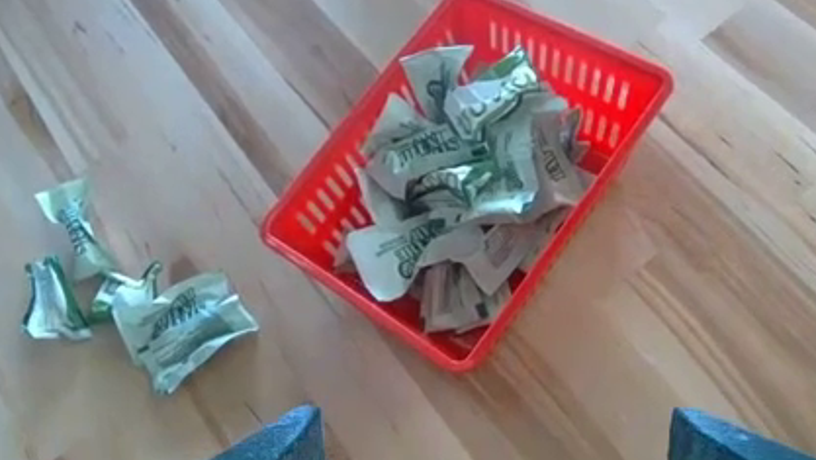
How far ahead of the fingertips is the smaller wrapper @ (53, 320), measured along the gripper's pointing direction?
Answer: Looks like 219 millimetres.
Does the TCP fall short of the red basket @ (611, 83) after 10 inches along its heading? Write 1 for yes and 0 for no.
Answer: 0
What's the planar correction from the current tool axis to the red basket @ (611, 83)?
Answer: Aligning the claw with the red basket @ (611, 83) in the tool frame takes 61 millimetres to the right and 56 millimetres up.
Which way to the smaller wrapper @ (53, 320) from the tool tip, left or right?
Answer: left
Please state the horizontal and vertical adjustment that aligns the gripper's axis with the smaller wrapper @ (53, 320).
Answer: Aligning the claw with the smaller wrapper @ (53, 320) in the tool frame takes 220 millimetres to the left and 61 millimetres down.
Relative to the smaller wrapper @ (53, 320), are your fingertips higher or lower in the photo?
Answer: In the photo, the fingertips appear lower than the smaller wrapper @ (53, 320).
